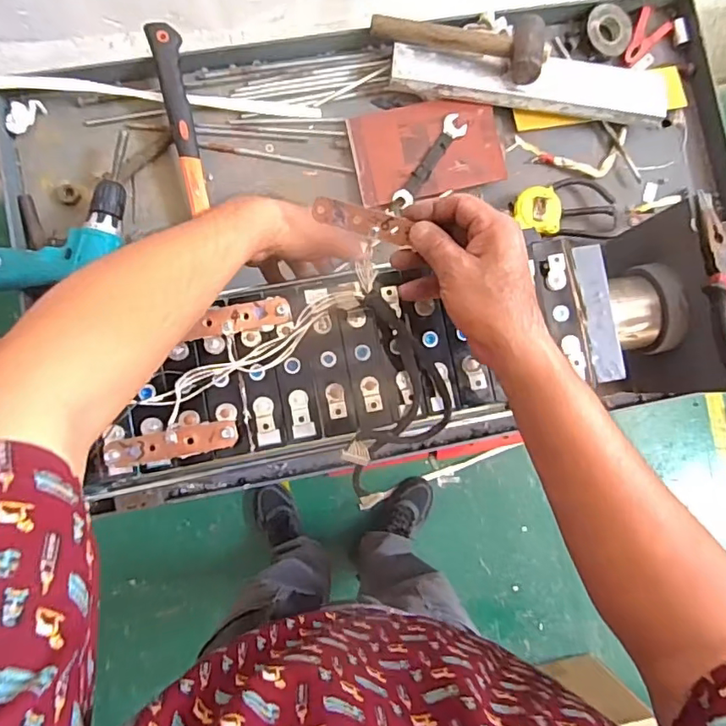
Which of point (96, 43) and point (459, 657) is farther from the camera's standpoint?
point (96, 43)

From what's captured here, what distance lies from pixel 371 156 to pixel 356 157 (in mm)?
21

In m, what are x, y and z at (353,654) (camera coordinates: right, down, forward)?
(-0.006, 0.181, 0.334)

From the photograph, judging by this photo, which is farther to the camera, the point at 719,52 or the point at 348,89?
the point at 719,52

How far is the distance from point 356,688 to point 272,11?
1402 mm

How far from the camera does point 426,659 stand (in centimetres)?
34.5

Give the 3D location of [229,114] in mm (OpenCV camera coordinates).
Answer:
(-191, -356, 773)

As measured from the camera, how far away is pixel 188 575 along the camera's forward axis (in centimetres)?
138.7

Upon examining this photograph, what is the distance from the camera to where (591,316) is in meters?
0.503

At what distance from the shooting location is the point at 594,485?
35.3 centimetres

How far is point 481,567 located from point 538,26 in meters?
1.243

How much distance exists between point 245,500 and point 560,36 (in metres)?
1.179

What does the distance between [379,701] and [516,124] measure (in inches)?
30.25

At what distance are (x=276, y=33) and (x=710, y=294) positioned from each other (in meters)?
1.201

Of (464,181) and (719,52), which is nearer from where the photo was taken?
(464,181)

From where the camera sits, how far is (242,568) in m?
1.395

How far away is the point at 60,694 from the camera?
0.187 m

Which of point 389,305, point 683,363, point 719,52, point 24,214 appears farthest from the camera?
point 719,52

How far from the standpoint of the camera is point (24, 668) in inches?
6.99

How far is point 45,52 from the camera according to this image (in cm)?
128.2

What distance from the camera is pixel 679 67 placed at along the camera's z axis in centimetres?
83.7

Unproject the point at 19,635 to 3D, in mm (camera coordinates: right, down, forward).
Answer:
(-116, 93, 183)

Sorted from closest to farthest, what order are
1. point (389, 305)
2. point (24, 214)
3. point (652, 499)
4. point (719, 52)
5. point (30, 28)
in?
1. point (652, 499)
2. point (389, 305)
3. point (24, 214)
4. point (30, 28)
5. point (719, 52)
